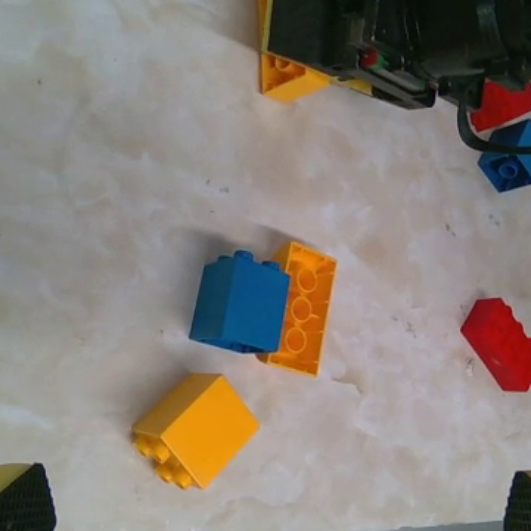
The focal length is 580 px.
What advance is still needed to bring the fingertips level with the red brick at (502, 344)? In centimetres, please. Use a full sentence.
Looking down the gripper's axis, the fingertips are behind the red brick at (502, 344) by 26.7 centimetres.

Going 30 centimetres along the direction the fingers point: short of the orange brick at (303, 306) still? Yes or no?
No.

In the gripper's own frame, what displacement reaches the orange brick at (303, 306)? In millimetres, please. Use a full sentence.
The hand-frame displacement from the fingertips to the orange brick at (303, 306) is 12 millimetres right, 69 millimetres down and 194 millimetres forward.

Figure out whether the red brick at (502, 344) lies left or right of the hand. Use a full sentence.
To center on the red brick at (502, 344), the arm must translate right.

